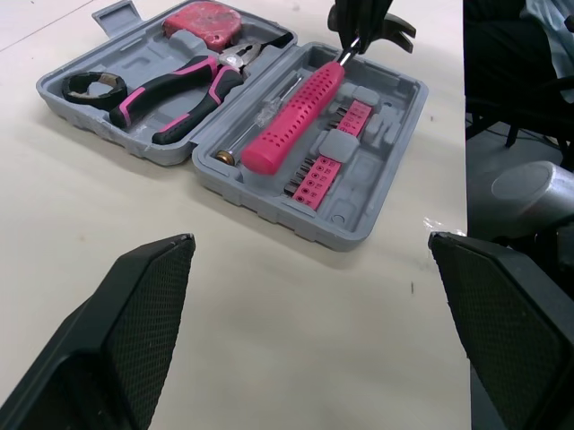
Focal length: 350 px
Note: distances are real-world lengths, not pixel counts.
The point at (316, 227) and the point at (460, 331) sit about 117 mm from each other.
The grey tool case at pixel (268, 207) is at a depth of 206 mm.
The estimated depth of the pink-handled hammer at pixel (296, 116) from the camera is 216 mm.
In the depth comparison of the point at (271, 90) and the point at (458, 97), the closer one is the point at (271, 90).
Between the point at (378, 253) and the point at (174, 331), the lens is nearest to the point at (174, 331).
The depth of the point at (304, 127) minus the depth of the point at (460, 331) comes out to 131 mm.
